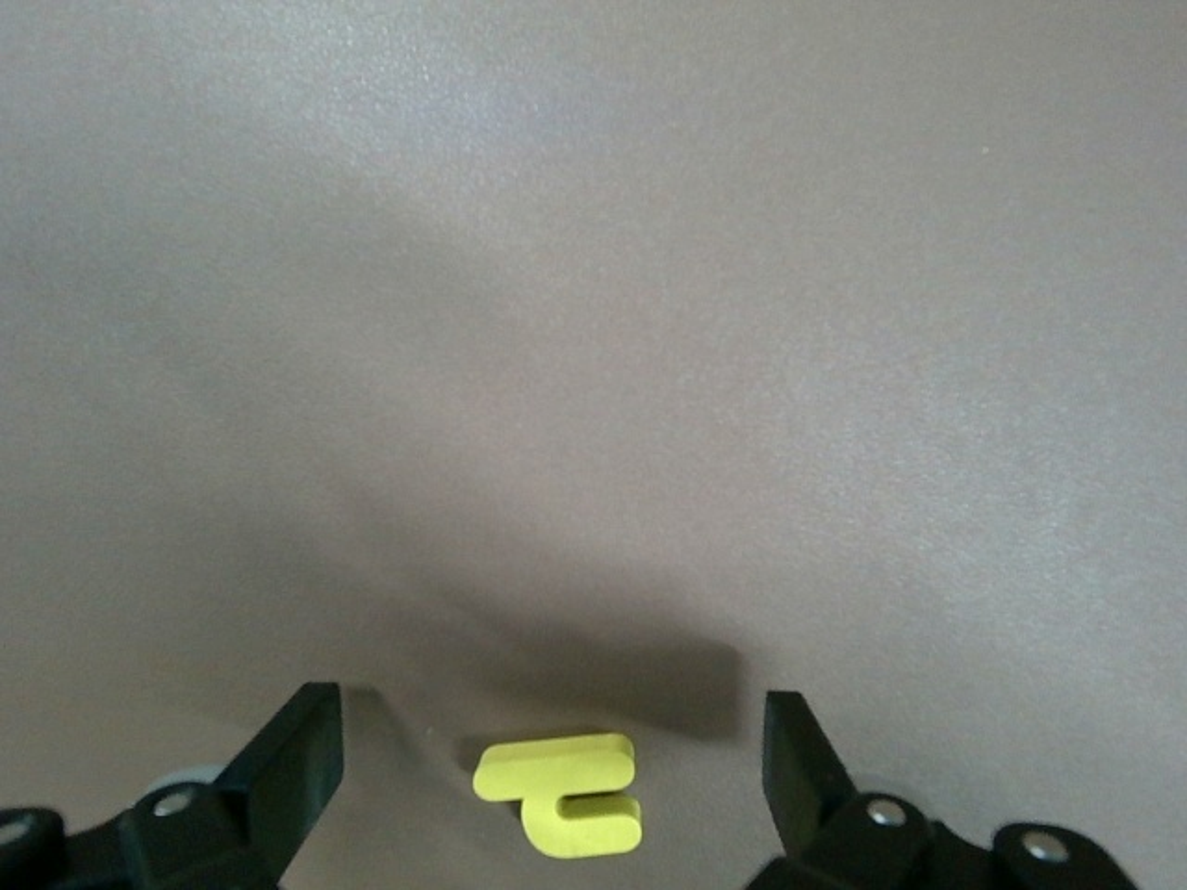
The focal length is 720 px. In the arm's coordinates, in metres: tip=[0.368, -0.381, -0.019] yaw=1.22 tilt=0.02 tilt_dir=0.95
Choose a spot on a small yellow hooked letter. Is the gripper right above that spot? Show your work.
Small yellow hooked letter: at (559, 794)
Where the gripper would land: (554, 724)
Gap right in the picture ~ 0.001 m
Gap up in the picture ~ -0.007 m
Picture right, in the arm's axes = (cos(yaw), sin(yaw)) = (cos(1.22), sin(1.22)) = (0.344, 0.939)
Picture up, in the arm's axes = (-sin(yaw), cos(yaw)) = (-0.939, 0.344)
Move = gap right * picture right + gap up * picture up = 0.001 * (0.344, 0.939) + (-0.007) * (-0.939, 0.344) = (0.007, -0.001) m
Goal = tip + move = (0.368, -0.381) + (0.007, -0.001) = (0.375, -0.382) m
Distance to move = sqrt(0.007**2 + (-0.001)**2) = 0.007 m
Lined up (within 0.02 m)? 0.007 < 0.02, so yes
